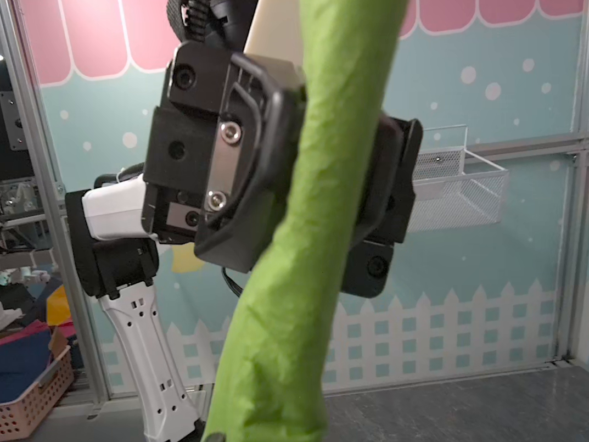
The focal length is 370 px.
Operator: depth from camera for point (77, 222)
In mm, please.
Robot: Approx. 406 millimeters.
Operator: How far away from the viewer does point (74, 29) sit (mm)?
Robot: Approx. 648 millimeters.
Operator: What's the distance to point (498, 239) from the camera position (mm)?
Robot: Approx. 803 millimeters.
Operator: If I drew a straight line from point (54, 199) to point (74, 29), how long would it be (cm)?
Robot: Approx. 28.9 centimeters.
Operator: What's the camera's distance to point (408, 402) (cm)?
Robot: Approx. 70.3 centimeters.
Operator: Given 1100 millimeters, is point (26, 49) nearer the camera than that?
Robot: Yes.
